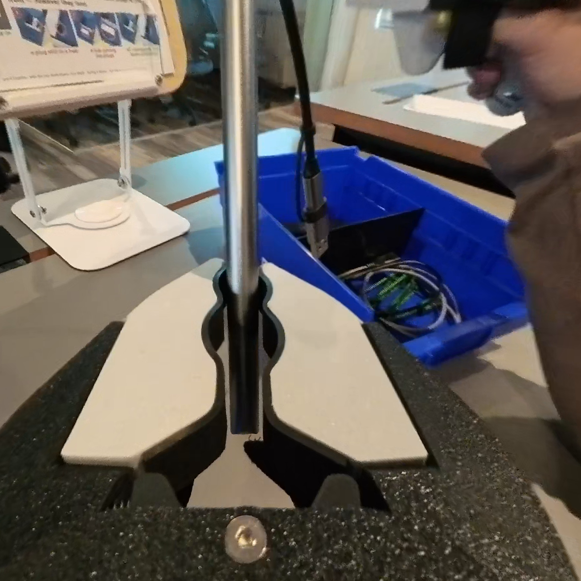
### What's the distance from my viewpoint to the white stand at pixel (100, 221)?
17.8 in

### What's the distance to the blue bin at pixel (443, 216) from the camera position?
16.4 in

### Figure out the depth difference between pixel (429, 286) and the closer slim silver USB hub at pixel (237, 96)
13.0 in

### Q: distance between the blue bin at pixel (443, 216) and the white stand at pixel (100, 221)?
16.6 in

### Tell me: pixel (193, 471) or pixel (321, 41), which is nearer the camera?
pixel (193, 471)

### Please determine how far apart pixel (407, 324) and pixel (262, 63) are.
168.8 in

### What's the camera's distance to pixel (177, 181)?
23.5 in

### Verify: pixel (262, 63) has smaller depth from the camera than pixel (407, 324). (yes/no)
no

